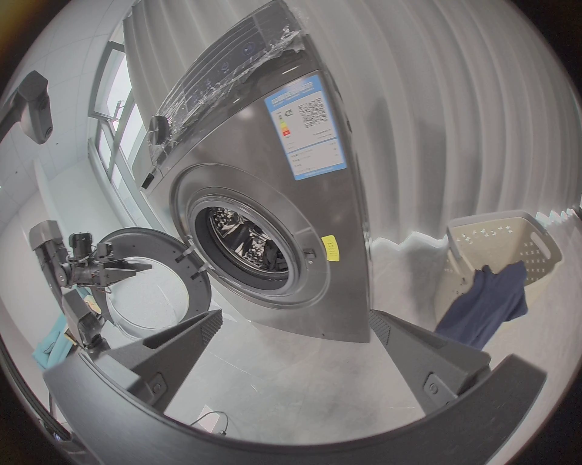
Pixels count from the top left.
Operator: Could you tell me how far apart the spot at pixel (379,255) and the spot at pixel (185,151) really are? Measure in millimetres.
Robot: 927 millimetres.
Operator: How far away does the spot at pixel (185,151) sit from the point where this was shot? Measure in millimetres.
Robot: 233 millimetres.
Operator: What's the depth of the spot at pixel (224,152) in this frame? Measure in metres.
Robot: 0.213 metres.
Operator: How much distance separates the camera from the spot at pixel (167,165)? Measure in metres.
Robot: 0.269 metres.
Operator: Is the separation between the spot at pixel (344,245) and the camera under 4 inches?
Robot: No.
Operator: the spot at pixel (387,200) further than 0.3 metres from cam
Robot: Yes.
